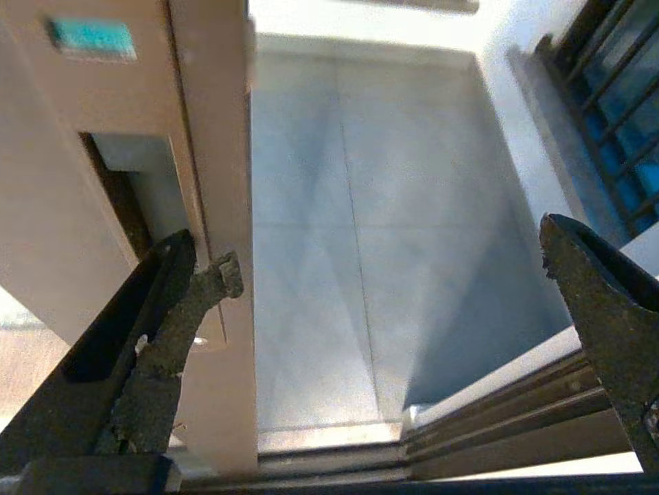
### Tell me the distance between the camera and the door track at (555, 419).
Close to 0.56 m.

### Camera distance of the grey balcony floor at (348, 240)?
1.35 m from the camera.

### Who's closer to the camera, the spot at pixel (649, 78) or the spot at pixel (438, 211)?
The spot at pixel (649, 78) is the nearer one.

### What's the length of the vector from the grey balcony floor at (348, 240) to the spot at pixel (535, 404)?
It's about 0.82 m.

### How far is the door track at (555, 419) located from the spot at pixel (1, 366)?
About 1.16 m apart.

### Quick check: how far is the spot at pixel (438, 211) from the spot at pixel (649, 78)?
Straight line: 0.65 m.

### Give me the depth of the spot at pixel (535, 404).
I'd estimate 0.60 m.

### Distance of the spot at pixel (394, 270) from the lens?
Somewhere near 1.33 m.

